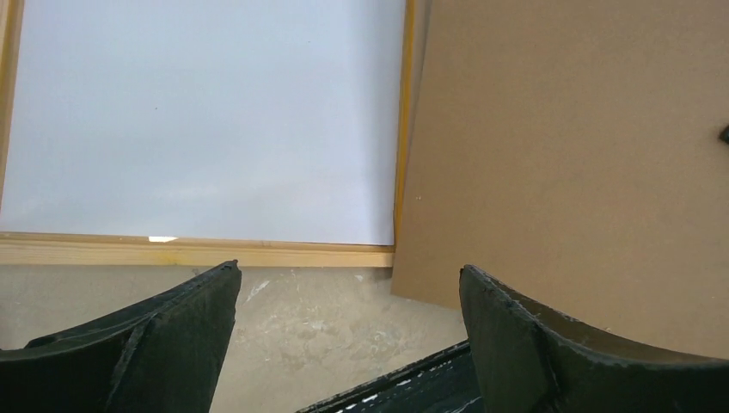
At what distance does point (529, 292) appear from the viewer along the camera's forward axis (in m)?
0.324

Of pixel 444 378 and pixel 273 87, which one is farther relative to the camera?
pixel 444 378

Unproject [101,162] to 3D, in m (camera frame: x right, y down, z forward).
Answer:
(-0.189, -0.033, 0.257)

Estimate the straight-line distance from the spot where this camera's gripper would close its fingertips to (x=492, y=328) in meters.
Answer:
0.060

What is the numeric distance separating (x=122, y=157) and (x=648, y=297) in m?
0.422

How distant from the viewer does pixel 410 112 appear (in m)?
0.351

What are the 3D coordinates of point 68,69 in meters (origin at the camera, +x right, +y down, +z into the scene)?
(-0.205, -0.095, 0.247)

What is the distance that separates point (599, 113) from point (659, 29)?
6.9cm

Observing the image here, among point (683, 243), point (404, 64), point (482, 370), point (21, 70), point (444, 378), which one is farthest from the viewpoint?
point (444, 378)

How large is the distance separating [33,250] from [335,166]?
0.754 ft

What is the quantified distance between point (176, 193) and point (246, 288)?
95 millimetres

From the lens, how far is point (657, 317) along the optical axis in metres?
0.299

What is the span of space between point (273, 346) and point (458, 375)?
0.809 feet

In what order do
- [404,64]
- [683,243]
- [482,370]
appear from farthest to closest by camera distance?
1. [404,64]
2. [683,243]
3. [482,370]

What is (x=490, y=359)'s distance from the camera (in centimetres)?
11.0

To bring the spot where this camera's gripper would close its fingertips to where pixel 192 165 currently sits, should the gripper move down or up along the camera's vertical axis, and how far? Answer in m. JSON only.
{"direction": "up", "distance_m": 0.059}

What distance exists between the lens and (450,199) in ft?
1.093

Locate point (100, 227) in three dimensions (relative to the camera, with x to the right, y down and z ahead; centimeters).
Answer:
(-18.9, 1.2, 25.6)

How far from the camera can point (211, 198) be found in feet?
0.970

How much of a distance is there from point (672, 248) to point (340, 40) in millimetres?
341

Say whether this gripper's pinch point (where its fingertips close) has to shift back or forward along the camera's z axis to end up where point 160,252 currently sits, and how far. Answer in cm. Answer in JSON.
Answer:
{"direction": "forward", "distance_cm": 11.5}

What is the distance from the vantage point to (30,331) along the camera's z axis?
0.776 feet

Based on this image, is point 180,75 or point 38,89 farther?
point 180,75

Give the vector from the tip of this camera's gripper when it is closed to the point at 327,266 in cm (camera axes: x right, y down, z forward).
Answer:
(-3.1, 2.7, 18.9)

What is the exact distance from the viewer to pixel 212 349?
0.118 m

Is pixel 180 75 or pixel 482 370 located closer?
pixel 482 370

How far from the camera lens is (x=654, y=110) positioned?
0.917ft
